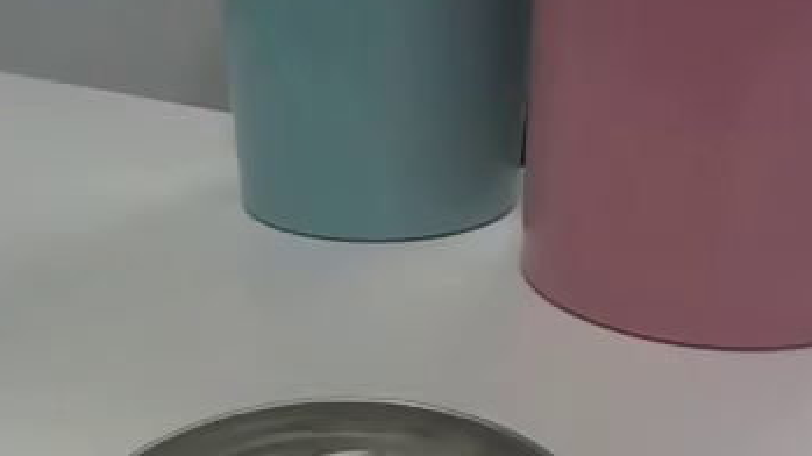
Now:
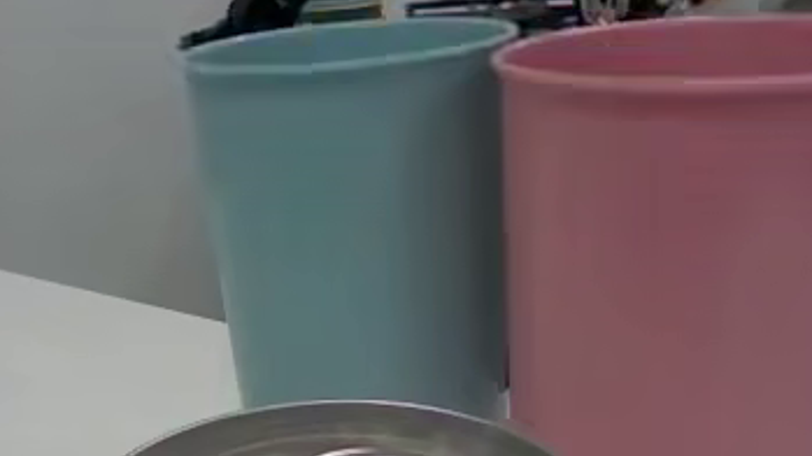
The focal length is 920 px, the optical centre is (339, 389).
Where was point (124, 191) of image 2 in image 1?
[136, 63]
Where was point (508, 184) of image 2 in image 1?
out of view
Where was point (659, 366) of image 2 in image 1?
out of view
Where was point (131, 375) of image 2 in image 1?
[123, 144]
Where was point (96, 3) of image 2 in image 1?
out of view
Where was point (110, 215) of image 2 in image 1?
[120, 85]
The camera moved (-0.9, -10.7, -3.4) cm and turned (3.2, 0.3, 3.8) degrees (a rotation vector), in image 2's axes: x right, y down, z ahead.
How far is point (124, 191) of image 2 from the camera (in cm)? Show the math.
Match in image 1: (136, 63)
Lens distortion: small
Corrected for the turn = (136, 63) rotated by (-3.2, -0.3, -3.8) degrees = (115, 133)
Shift in y = 133 - 191 = -58 px
Pixels from centre = 133 - 389 = -256 px
Depth = (focal length × move down - pixels from centre × move ahead) / shift = (920 × (-10.7) - (-256) × (-3.4)) / (-58) = (-9844 - 870.4) / (-58) = -10714.4 / (-58) = 184.7 cm
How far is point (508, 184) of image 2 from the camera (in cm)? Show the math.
Match in image 1: out of view, so can't triangulate
Depth by eye ≈ 35.1 cm
